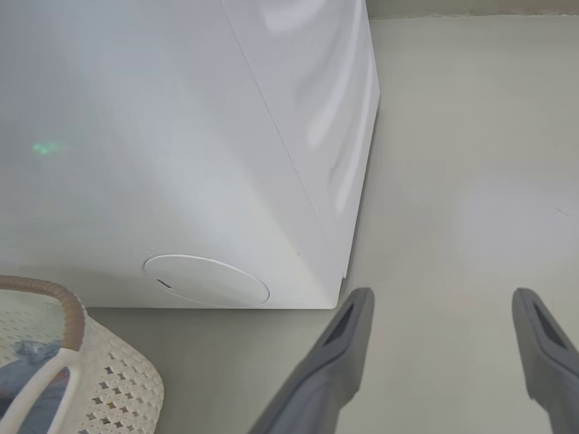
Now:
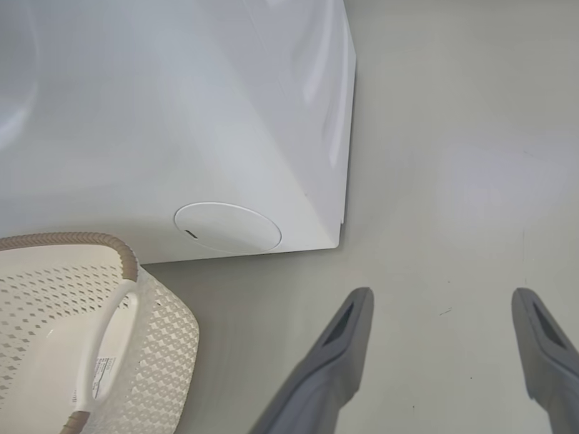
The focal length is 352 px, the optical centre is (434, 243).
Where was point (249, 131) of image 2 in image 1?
[227, 181]
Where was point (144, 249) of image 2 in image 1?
[113, 292]
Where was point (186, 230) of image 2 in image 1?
[158, 280]
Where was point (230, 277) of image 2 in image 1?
[208, 332]
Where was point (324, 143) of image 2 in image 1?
[329, 190]
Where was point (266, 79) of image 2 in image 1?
[256, 118]
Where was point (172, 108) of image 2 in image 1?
[131, 148]
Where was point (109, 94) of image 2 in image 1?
[53, 125]
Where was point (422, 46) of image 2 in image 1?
[450, 87]
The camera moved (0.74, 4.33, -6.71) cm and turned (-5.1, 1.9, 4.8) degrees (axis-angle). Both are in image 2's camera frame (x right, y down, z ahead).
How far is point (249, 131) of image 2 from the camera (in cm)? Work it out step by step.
Match in image 1: (227, 181)
Lens distortion: small
Without the rotation = (227, 181) rotated by (5.1, -1.9, -4.8) degrees = (201, 165)
Parallax in x = 201 - 249 = -48 px
Pixels from centre = 201 - 434 = -233 px
Depth = (focal length * move right - pixels from centre * move ahead) / parallax = (352 * 0.74 - (-233) * (-6.71)) / (-48) = (260.48 - 1563.43) / (-48) = -1302.95 / (-48) = 27.1 cm
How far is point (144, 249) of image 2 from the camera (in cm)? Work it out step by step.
Match in image 1: (113, 292)
Lens distortion: too large to triangulate
Depth: about 42.3 cm
